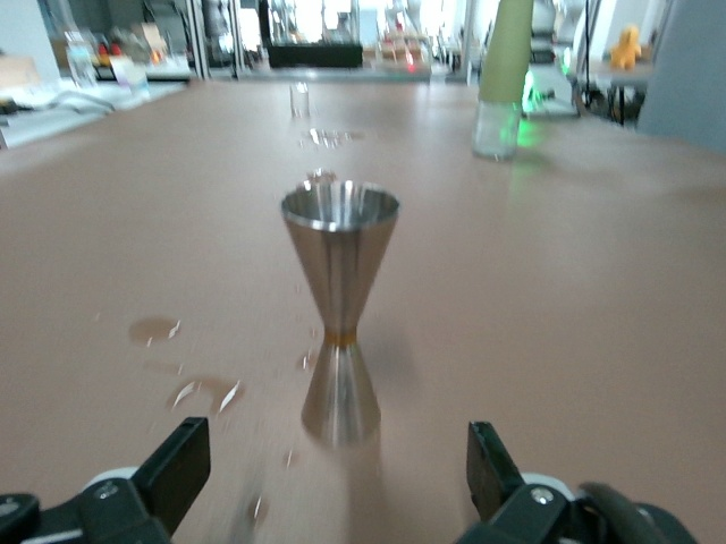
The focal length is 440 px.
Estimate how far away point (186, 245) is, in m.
0.404
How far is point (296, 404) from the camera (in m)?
0.236
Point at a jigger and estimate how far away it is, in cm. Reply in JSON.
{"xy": [339, 306], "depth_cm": 18.4}
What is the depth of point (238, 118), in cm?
98.9
